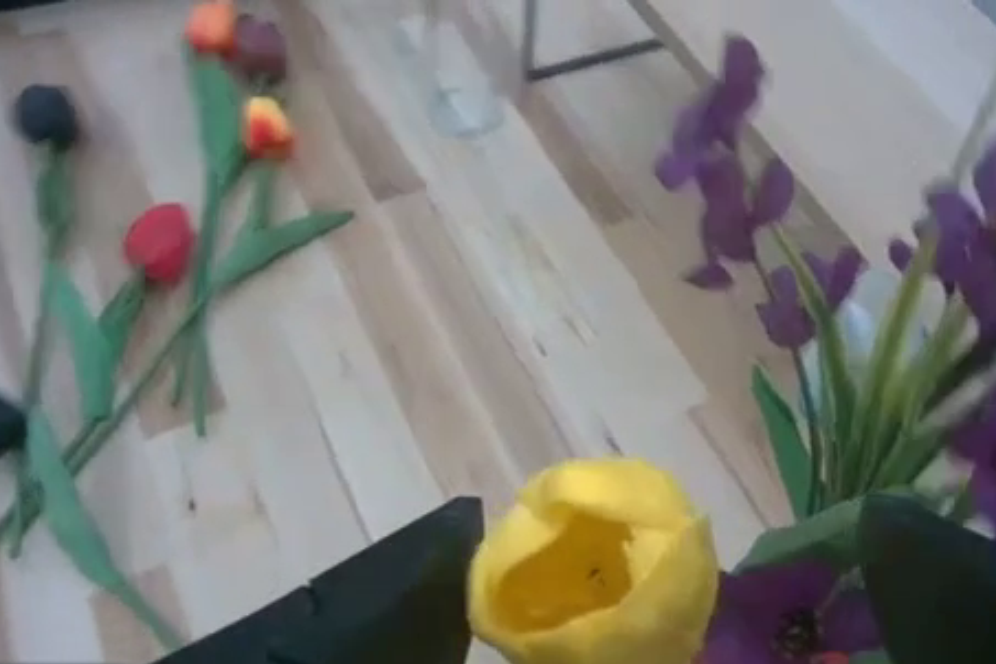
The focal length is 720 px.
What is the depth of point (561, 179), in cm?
52.5
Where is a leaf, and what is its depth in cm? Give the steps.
Pixel: (91, 355)
Endpoints: (62, 272), (107, 414)
Size in the image = sqrt((107 - 62)**2 + (414 - 272)**2) = 149 px
Real size ~ 8.7 cm
Depth = focal length * real size / size in the image = 720 * 8.7 / 149 = 42.0 cm
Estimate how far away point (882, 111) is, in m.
0.377
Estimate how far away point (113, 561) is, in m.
0.362
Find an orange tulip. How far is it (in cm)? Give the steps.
Pixel: (267, 133)
Endpoints: (268, 97), (268, 157)
Size in the image = 157 - 97 = 60 px
Real size ~ 4.0 cm
Depth = focal length * real size / size in the image = 720 * 4.0 / 60 = 48.0 cm
